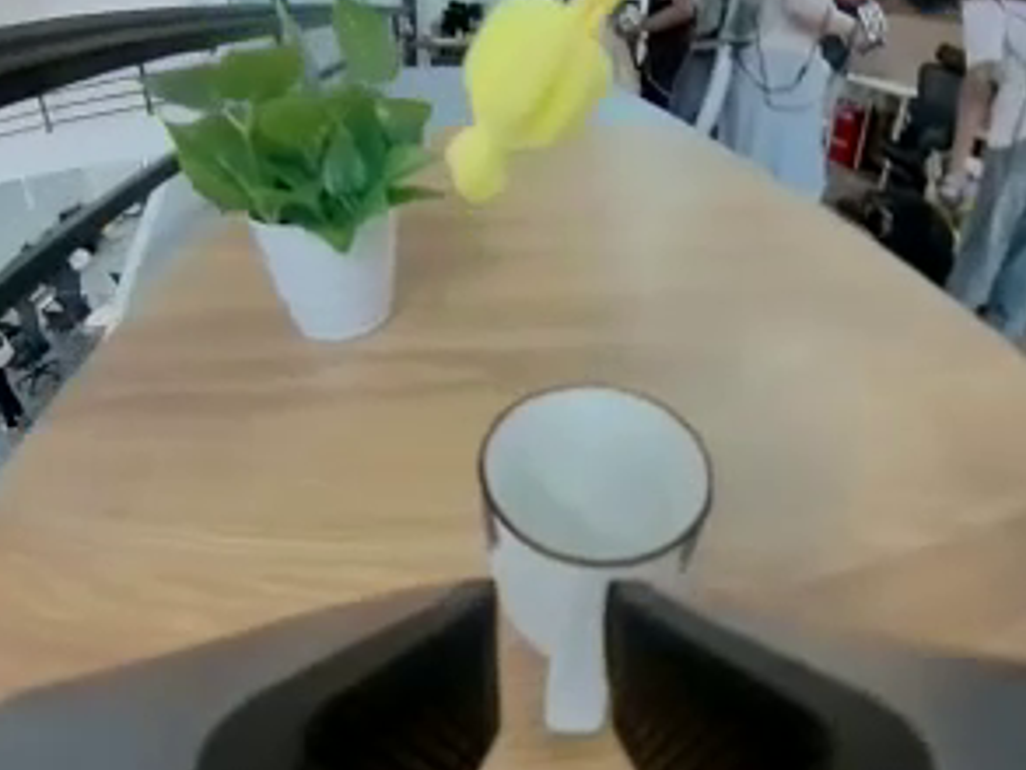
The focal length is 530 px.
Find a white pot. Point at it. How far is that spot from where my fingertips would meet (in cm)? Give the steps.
Where the fingertips would meet: at (577, 564), depth ≈ 11.0 cm
White pot: at (330, 281), depth ≈ 35.7 cm
Ahead = object depth − fingertip depth = 35.7 − 11.0 = 24.7 cm
Right of the fingertips ≈ -15.6 cm
Down from the fingertips ≈ -8.2 cm
Distance = √(ahead² + right² + down²) = √(24.7² + (-15.6)² + (-8.2)²) = 30.3 cm
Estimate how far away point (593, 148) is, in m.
0.90
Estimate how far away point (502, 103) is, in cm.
13.0
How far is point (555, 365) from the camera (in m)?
0.38
